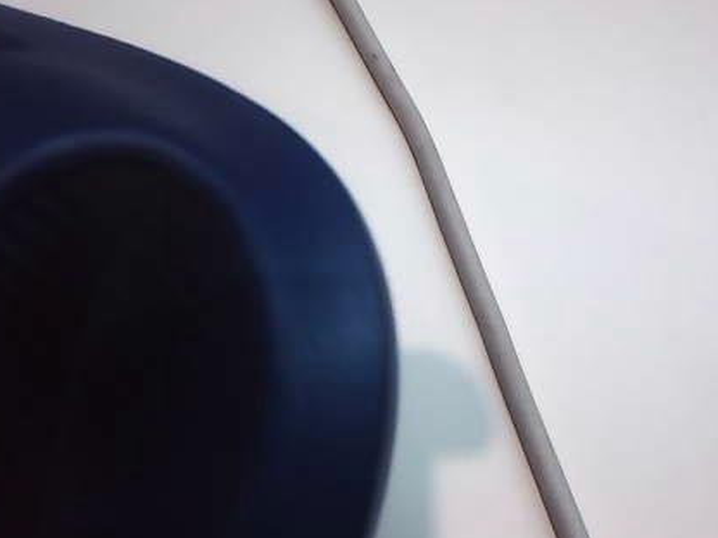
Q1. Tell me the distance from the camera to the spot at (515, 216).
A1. It's about 23.3 cm away.

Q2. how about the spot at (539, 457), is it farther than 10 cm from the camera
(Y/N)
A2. Y

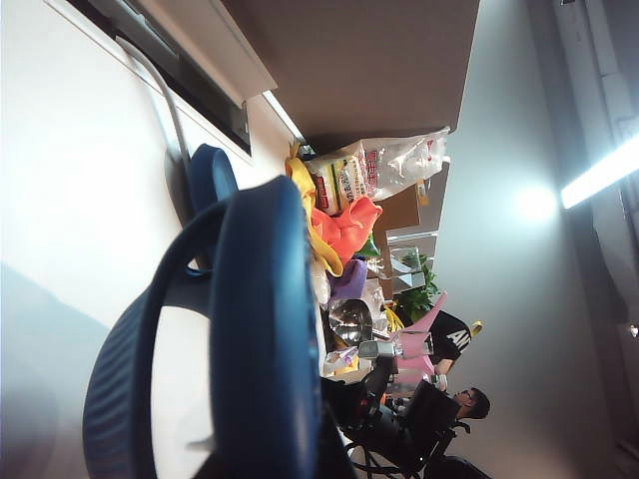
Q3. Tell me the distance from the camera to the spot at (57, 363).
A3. It's about 26.9 cm away.

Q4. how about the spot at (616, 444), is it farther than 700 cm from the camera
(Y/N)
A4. N

